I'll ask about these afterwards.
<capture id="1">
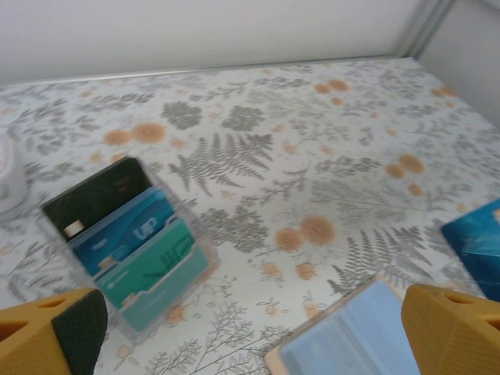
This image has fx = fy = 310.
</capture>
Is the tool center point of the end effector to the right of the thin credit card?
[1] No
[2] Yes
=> [2] Yes
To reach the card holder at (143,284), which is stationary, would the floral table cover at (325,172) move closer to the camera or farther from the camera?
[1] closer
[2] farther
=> [1] closer
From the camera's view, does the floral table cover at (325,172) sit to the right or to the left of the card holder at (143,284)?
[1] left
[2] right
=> [2] right
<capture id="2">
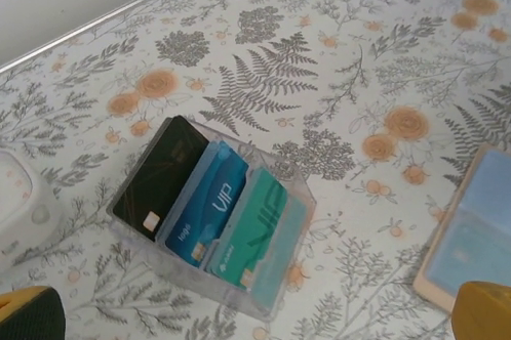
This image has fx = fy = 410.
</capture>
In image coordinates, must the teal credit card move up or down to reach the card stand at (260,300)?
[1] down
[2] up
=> [1] down
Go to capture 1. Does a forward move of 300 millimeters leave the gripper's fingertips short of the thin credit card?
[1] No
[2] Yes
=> [1] No
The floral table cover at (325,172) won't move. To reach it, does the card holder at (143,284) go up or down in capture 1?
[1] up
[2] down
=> [1] up
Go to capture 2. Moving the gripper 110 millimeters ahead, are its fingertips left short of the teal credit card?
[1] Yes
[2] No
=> [1] Yes
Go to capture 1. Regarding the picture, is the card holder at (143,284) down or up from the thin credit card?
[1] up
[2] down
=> [2] down
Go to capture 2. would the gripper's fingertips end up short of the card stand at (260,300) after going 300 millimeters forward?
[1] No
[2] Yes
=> [1] No
